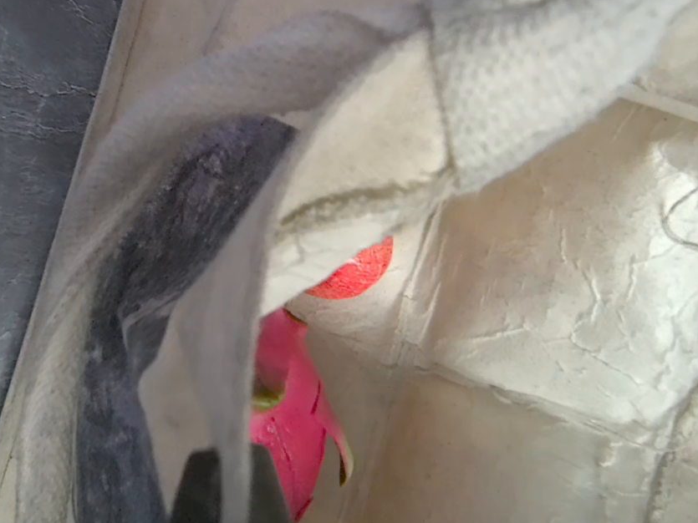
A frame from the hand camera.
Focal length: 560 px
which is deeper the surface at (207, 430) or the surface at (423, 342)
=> The surface at (423, 342).
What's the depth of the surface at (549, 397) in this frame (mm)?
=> 328 millimeters.
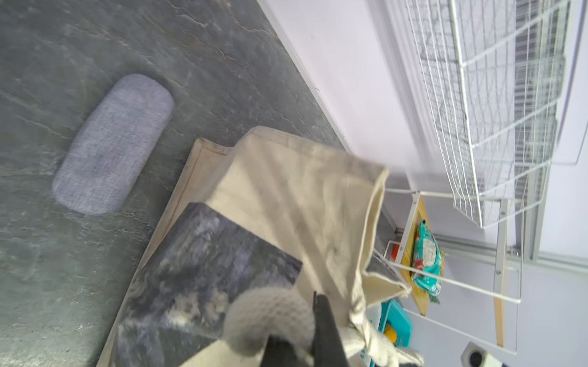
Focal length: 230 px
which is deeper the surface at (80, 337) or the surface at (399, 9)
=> The surface at (399, 9).
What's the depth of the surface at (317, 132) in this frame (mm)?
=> 552 millimeters.
